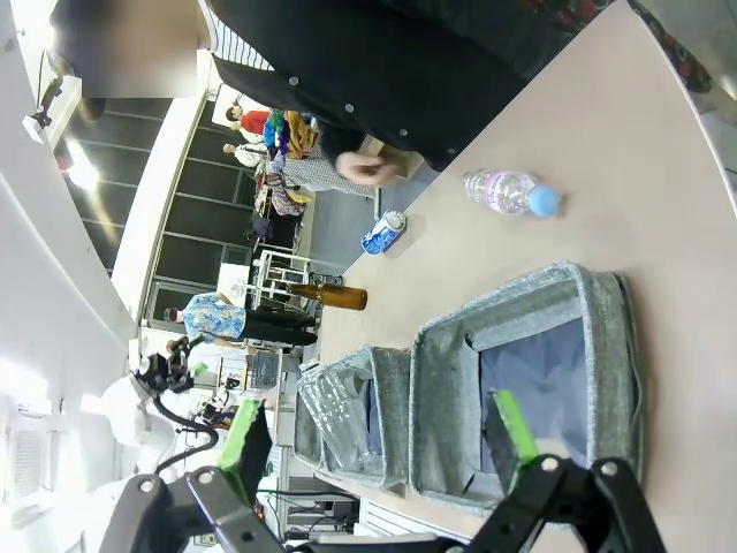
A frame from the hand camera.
What's the length of the vector from the blue can at pixel (385, 232) to the Can basket at pixel (507, 300)? Measure in centimeters. A rough figure will do.
=> 47 cm.
Tell me the distance between the camera and point (506, 135). Measure in centimeters. A rough figure will do.
=> 55 cm.
Depth comparison between the blue can at pixel (385, 232) and point (607, 444): which is farther?
=> The blue can at pixel (385, 232).
Compute the depth of the Can basket at pixel (507, 300) in camera coordinates. Measure in centimeters. A rough figure will do.
=> 41 cm.
